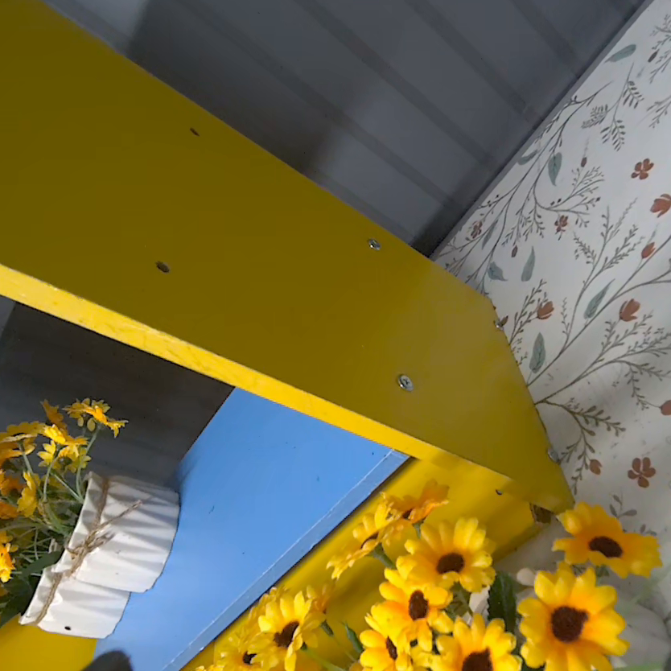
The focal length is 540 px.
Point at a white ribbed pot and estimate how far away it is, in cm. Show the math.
Pixel: (111, 563)
Edge pixels: (68, 542), (153, 584)
Size in the image = sqrt((153 - 68)^2 + (584 - 542)^2) = 95 px
Actual size ≈ 8.1 cm
Distance from the camera = focal length * actual size / size in the image = 540 * 8.1 / 95 = 46.0 cm
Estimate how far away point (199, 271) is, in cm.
24.3
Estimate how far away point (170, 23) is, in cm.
45.2
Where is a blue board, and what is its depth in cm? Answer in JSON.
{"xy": [277, 476], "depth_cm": 37.7}
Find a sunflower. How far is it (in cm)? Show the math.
Pixel: (572, 623)
Edge pixels: (523, 635), (621, 617)
Size in the image = sqrt((621 - 523)^2 + (635 - 617)^2) = 100 px
Actual size ≈ 3.3 cm
Distance from the camera = focal length * actual size / size in the image = 540 * 3.3 / 100 = 17.8 cm
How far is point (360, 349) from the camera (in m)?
0.29
